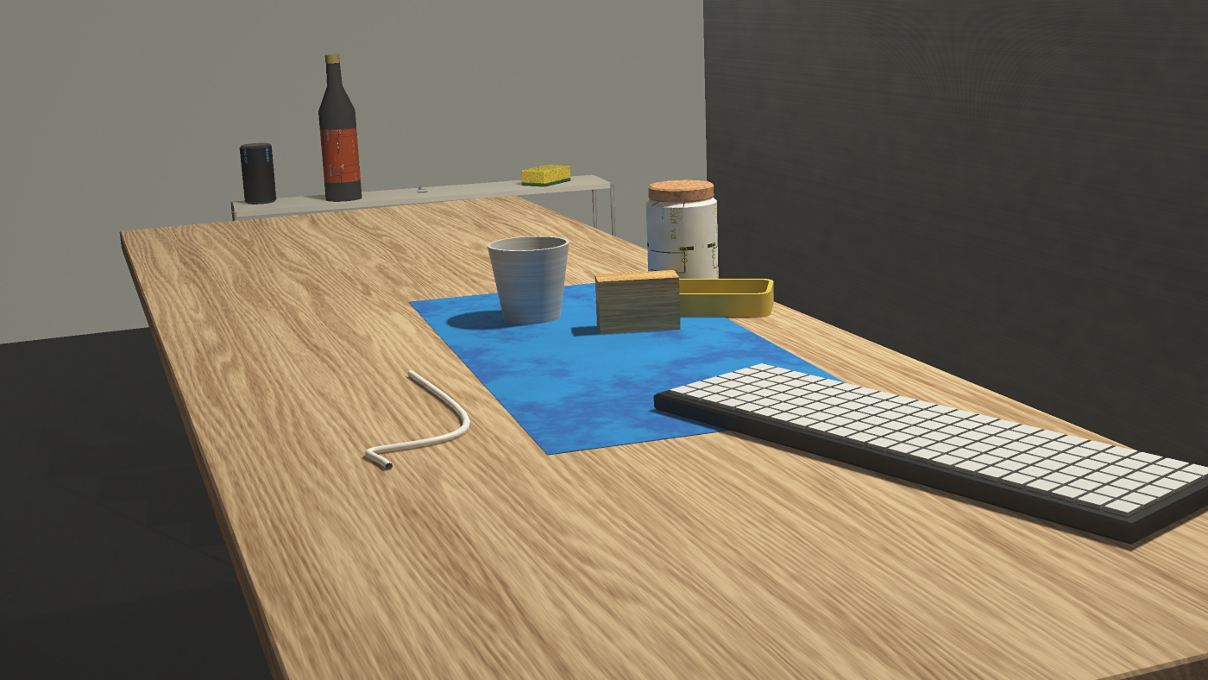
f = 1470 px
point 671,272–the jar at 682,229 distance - 12 cm.
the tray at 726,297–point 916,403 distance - 41 cm.
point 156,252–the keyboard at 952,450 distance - 136 cm.
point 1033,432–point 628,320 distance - 51 cm.
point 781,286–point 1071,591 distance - 156 cm.
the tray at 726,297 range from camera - 154 cm.
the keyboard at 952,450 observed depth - 104 cm.
